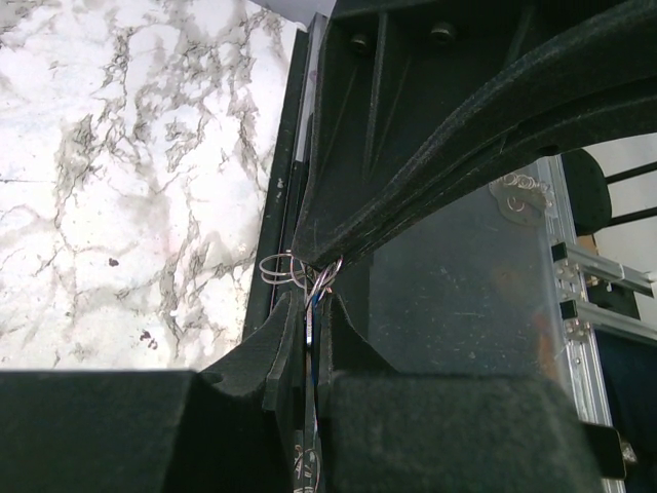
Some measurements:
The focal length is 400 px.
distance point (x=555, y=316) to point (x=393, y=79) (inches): 27.3
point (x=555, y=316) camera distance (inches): 26.9
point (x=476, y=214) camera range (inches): 26.7
